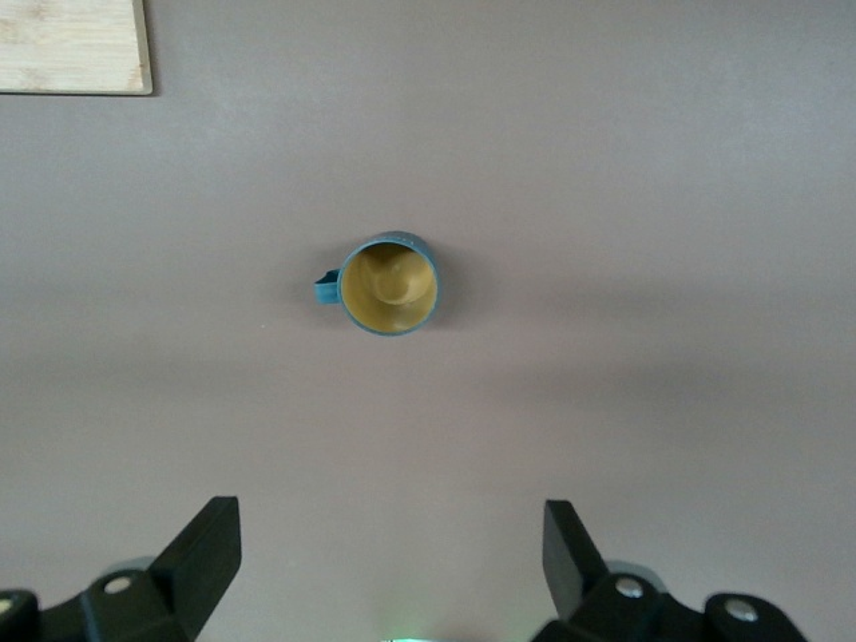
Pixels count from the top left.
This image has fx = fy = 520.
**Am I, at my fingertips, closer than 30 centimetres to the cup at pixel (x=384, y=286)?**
No

